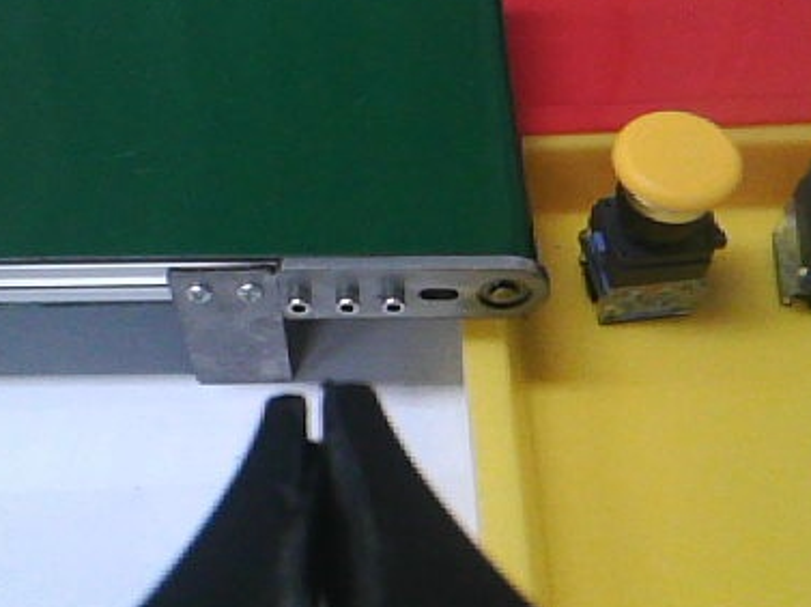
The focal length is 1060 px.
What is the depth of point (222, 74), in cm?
36.2
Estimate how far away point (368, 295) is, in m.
0.318
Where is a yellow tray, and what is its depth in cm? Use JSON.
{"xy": [745, 493], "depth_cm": 33.3}
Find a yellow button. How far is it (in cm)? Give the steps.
Location: (674, 160)
Opposite edges: (635, 120), (717, 202)
Size in the image = √((717 - 635)² + (202 - 120)²) = 116 px
Real size ≈ 3.6 cm
Distance = focal length · real size / size in the image = 1060 · 3.6 / 116 = 32.9 cm
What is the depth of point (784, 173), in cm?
39.3
